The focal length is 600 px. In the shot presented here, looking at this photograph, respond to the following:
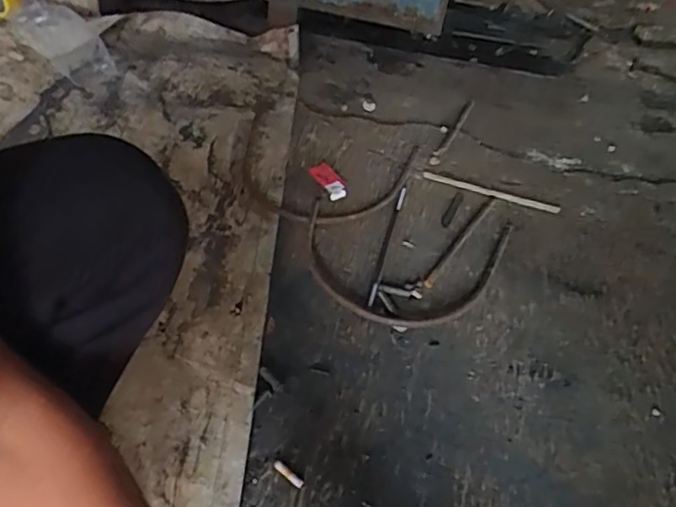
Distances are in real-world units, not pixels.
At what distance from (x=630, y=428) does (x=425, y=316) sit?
27.3 cm

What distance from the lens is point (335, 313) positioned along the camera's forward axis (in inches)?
31.97

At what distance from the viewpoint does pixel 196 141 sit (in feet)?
3.510

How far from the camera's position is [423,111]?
47.14 inches

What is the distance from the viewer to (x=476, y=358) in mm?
782

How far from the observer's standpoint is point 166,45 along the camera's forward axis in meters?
1.332

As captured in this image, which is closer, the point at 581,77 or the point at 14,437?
the point at 14,437

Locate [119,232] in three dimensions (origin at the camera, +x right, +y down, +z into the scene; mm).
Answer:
(-135, -13, 367)

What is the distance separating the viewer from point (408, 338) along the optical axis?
2.603 feet

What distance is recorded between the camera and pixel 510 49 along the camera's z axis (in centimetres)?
142.6

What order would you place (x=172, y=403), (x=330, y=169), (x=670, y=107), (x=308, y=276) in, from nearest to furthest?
(x=172, y=403) → (x=308, y=276) → (x=330, y=169) → (x=670, y=107)

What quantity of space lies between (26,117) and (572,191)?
0.971 metres

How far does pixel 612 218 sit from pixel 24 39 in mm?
1195

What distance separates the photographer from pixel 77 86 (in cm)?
117.6

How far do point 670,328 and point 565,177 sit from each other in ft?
1.052

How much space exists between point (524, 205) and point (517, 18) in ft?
2.144

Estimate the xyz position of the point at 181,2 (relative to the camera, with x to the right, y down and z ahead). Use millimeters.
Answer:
(-400, -639, 1524)

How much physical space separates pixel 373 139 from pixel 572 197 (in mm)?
352

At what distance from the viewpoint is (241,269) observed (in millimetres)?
857

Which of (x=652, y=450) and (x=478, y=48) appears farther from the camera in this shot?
(x=478, y=48)

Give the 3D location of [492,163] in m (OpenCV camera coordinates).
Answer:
(0.271, -0.158, 1.085)

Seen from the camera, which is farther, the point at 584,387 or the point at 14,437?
the point at 584,387

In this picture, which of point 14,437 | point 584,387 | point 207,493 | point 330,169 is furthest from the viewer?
point 330,169
